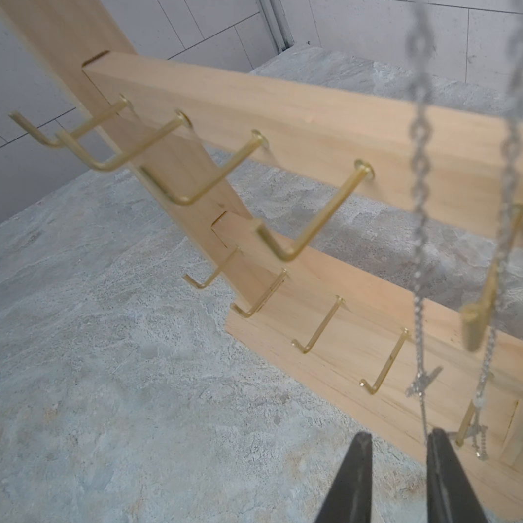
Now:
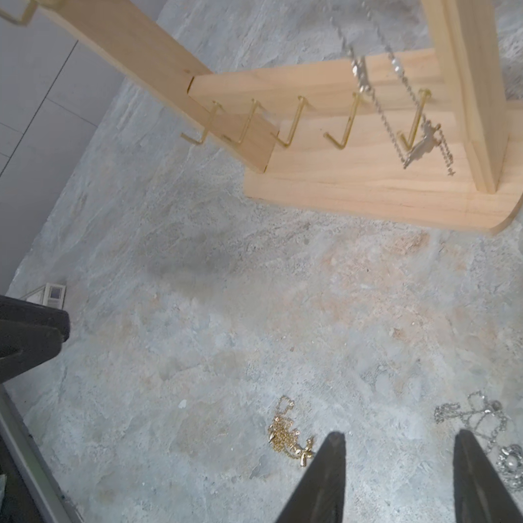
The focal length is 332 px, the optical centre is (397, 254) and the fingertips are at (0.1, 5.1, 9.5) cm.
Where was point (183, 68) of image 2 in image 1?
[218, 202]
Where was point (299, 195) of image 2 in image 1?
[288, 359]
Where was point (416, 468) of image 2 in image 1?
out of view
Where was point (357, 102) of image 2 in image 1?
[403, 336]
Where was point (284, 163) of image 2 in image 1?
[282, 311]
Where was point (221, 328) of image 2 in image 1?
[120, 500]
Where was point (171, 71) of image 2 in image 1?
[205, 200]
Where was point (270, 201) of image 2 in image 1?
[251, 347]
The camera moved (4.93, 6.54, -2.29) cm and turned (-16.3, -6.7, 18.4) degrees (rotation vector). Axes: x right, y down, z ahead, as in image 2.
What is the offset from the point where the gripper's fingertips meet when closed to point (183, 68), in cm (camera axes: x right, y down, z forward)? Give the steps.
Same point in image 1: (218, 202)
Lens distortion: small, but non-square pixels can throw off triangulation
Estimated depth ≈ 23.2 cm
Right of the camera ≈ -15.0 cm
Down from the camera ≈ -12.2 cm
From the fingertips = (right, down, depth) - fingertips = (-15.0, -12.2, 23.2) - (0.1, 5.1, 9.5) = (-15.1, -17.3, 13.7) cm
Is that point where the fingertips would close? no
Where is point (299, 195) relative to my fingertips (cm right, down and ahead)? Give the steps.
Same point in image 1: (288, 359)
Lens distortion: small, but non-square pixels can throw off triangulation
Estimated depth ≈ 28.5 cm
Right of the camera ≈ -8.4 cm
Down from the camera ≈ -4.7 cm
From the fingertips = (right, down, depth) - fingertips = (-8.4, -4.7, 28.5) - (0.1, 5.1, 9.5) = (-8.5, -9.8, 19.0) cm
Is that point where the fingertips would close? no
